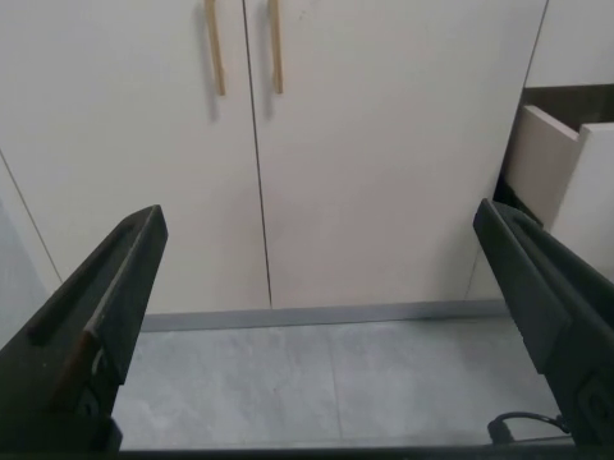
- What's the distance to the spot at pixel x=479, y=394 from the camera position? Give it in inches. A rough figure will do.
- 33 in
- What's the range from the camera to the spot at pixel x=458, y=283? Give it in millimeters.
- 856 mm
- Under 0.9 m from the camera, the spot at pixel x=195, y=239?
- yes
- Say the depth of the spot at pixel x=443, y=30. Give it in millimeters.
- 564 mm
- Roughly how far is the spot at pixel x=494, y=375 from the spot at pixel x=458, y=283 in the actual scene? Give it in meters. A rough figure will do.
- 0.21 m
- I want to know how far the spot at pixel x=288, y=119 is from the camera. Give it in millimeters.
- 617 mm
